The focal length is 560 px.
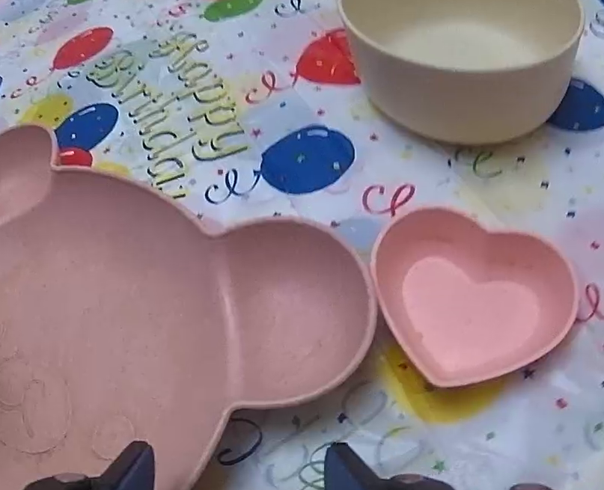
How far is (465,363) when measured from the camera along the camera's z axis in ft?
0.617

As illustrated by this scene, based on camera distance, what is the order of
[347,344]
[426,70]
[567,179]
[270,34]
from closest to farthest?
[347,344] < [426,70] < [567,179] < [270,34]

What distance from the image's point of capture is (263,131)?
0.269m

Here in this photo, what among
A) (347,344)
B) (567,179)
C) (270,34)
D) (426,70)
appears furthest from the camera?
(270,34)

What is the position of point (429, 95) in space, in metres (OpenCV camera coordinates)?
(0.051, -0.061, 0.215)

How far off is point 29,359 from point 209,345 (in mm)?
90

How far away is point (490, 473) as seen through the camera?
0.554ft

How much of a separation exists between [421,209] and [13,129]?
8.40 inches

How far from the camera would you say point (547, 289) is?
19.2cm

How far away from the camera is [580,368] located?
182 mm

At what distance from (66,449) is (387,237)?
0.150m

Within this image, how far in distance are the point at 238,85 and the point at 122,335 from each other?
149mm

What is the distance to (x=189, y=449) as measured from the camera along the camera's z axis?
173 millimetres

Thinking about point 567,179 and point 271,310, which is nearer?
point 271,310

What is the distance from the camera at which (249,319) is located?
20.3cm

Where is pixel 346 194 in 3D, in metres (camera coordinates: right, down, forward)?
(0.019, -0.022, 0.240)

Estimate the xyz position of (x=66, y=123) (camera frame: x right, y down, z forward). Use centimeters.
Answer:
(-13.8, -7.7, 31.0)

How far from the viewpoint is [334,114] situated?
0.266m

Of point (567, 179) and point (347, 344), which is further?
point (567, 179)

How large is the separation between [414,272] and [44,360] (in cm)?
16.1

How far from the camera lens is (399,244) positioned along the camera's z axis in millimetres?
207

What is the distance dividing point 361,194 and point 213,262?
0.071 metres
